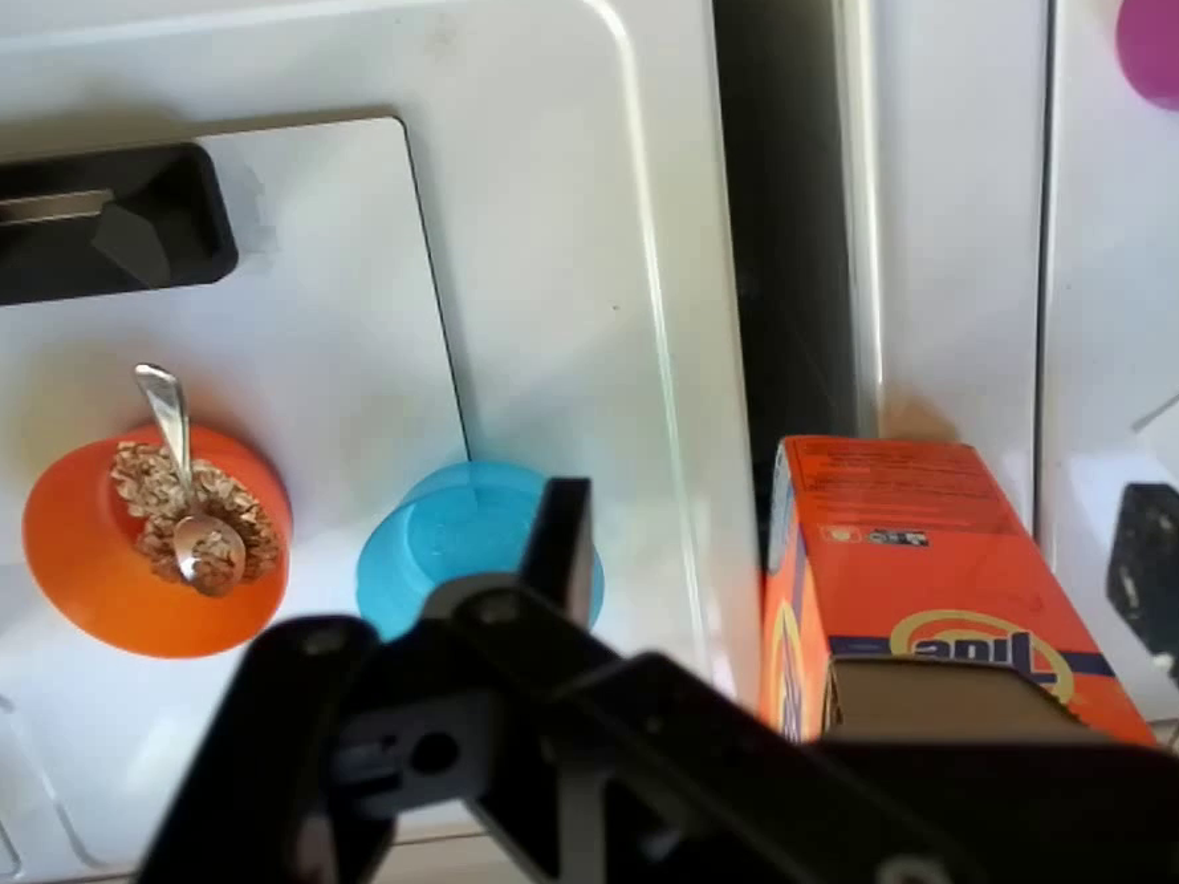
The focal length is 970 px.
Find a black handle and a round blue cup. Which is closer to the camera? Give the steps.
Black handle: pixel (60, 226), depth ≈ 43.1 cm
Round blue cup: pixel (433, 526), depth ≈ 51.1 cm
Depths: 43.1 < 51.1
Closer to the camera: black handle
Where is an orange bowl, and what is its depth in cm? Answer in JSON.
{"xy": [66, 539], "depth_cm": 47.1}
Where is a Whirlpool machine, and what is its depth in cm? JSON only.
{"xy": [551, 128], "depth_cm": 43.9}
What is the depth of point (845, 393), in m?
0.530
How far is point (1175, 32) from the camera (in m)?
0.400
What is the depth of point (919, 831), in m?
0.073
